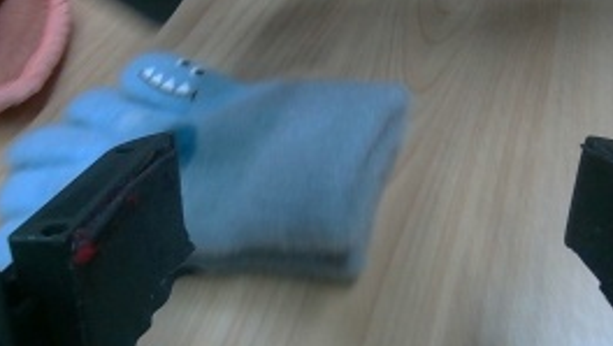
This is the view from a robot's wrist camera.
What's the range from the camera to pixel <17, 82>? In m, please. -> It's roughly 0.201 m from the lens.
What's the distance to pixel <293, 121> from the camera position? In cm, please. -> Looks like 16.4 cm.
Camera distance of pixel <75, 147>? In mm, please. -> Approximately 174 mm.
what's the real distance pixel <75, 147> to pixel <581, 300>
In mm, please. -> It comes to 163 mm.
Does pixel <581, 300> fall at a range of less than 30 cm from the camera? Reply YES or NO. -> YES
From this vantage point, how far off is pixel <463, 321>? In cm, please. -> Estimated at 13.3 cm.
